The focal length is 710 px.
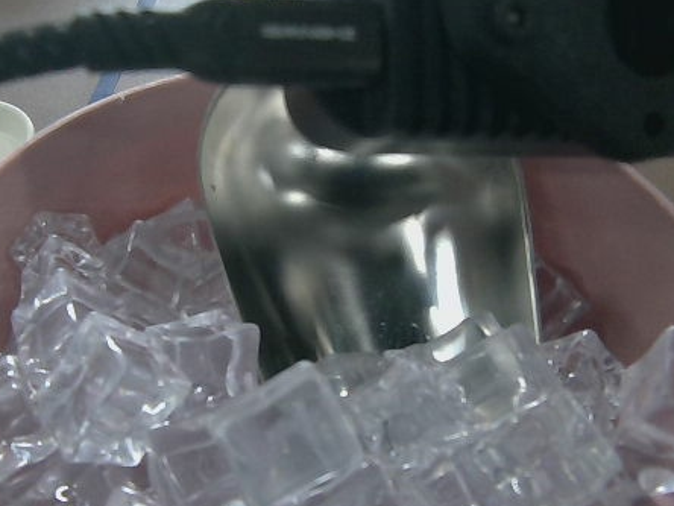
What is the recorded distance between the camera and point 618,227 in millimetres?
231

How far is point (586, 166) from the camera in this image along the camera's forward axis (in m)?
0.23

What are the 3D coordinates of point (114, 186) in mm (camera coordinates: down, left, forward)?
(-23, 75, 238)

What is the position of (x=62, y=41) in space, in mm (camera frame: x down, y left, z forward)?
(-34, 44, 114)

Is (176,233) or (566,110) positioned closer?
(566,110)

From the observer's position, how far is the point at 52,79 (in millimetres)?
383

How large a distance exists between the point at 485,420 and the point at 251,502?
2.32 inches

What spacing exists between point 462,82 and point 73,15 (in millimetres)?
366

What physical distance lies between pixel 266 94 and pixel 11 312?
9.9 cm

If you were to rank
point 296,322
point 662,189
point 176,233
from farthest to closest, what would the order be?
1. point 662,189
2. point 176,233
3. point 296,322

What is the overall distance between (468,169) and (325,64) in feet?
0.32

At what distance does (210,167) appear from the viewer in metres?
0.21

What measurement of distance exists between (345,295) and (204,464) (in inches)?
2.59

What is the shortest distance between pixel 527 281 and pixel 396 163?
0.180 feet

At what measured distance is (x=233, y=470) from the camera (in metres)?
0.16

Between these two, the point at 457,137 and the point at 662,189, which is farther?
the point at 662,189

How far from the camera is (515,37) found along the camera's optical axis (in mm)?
124

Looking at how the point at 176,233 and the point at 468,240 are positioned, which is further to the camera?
the point at 176,233

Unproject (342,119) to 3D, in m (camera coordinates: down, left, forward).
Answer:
(-0.025, -0.001, 0.135)

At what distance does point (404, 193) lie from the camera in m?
0.21

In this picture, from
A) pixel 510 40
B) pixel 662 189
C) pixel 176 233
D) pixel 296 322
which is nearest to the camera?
pixel 510 40

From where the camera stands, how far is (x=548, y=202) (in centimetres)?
24.5

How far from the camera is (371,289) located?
0.21m
